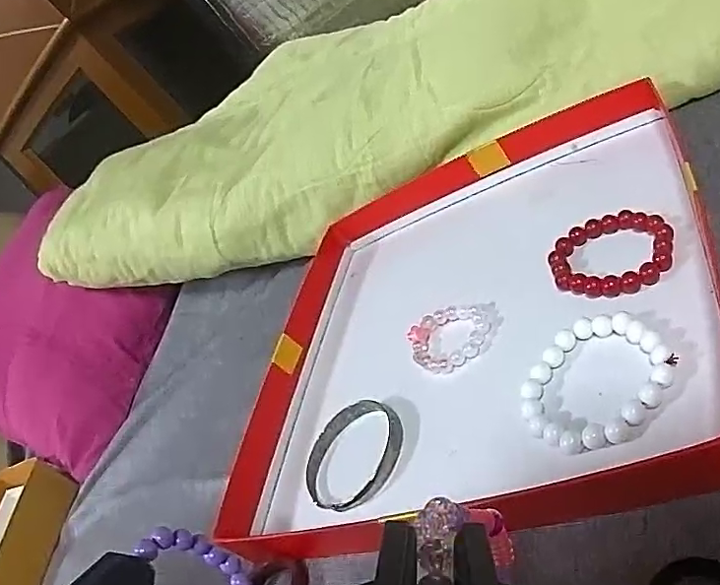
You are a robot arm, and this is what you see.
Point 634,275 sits 10 in from the camera.
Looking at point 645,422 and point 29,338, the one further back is point 29,338.
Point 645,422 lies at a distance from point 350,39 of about 25 in.
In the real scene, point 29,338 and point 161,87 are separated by 22 in, point to point.
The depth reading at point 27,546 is 21 in.
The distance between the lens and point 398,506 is 10 in.
